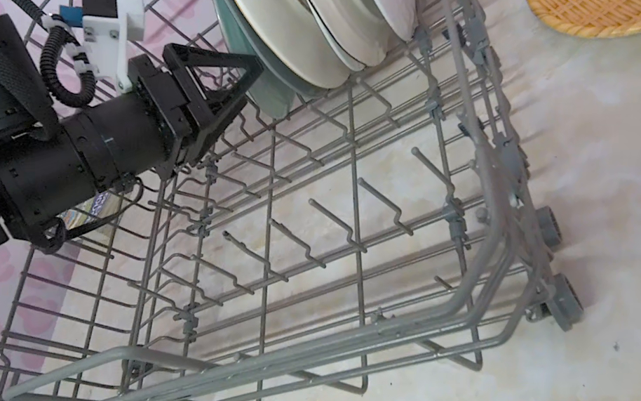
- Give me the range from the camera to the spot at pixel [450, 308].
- The depth is 189 mm.
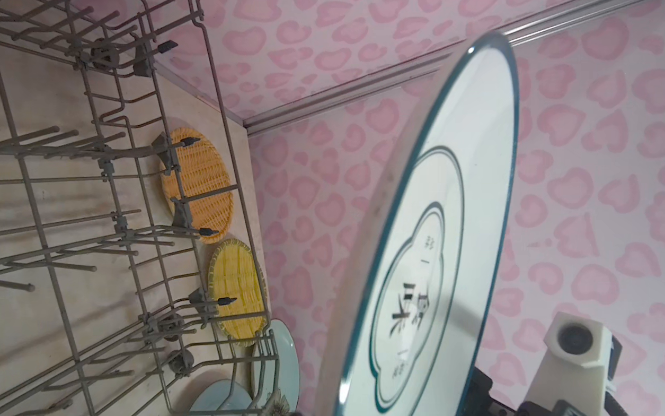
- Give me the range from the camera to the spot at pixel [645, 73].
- The depth is 673 mm.
